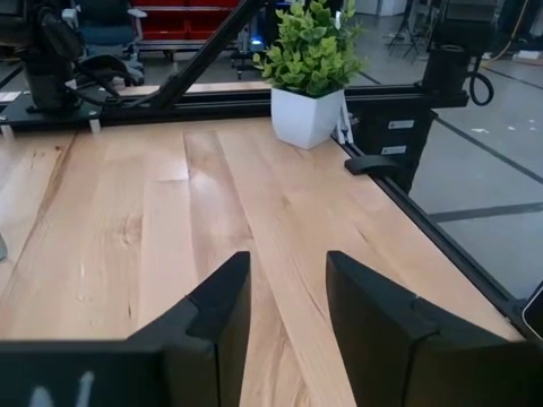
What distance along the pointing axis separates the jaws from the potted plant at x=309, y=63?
321 mm
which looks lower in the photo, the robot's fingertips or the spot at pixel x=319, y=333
the spot at pixel x=319, y=333
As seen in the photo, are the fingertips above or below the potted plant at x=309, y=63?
below
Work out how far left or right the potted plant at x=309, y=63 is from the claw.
44 mm right
